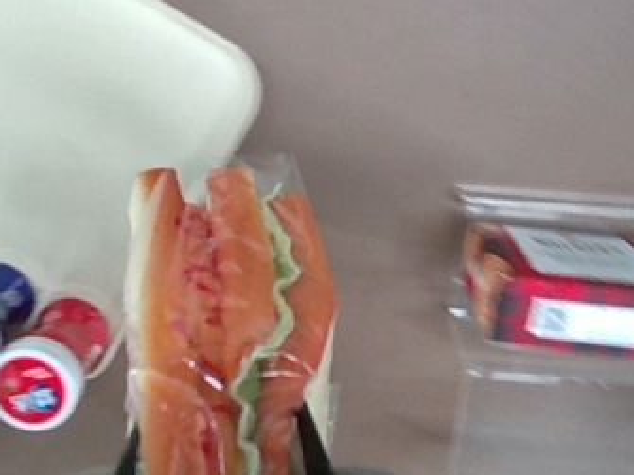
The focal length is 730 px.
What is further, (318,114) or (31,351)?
(318,114)

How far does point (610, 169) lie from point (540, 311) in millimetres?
144

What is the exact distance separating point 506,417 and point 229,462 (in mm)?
431

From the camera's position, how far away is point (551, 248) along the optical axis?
0.43m

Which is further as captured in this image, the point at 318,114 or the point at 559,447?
the point at 559,447

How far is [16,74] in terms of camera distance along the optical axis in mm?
454

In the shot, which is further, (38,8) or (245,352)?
(38,8)

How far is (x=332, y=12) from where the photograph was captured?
444 mm

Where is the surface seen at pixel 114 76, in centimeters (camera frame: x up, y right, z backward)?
(10.3, -13.0, -45.4)

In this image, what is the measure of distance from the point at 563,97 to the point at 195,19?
0.774ft

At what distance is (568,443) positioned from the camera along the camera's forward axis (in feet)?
1.73

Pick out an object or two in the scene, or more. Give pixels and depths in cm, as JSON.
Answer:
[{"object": "sandwich", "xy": [226, 369], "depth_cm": 14.1}]

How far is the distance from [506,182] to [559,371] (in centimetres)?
13.7

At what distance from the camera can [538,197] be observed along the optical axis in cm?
48.0

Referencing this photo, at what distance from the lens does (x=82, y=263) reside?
49.4 centimetres

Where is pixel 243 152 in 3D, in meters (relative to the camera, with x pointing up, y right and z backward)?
(0.056, -0.048, -0.472)

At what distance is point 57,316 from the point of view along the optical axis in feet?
1.58

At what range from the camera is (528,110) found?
0.46 metres
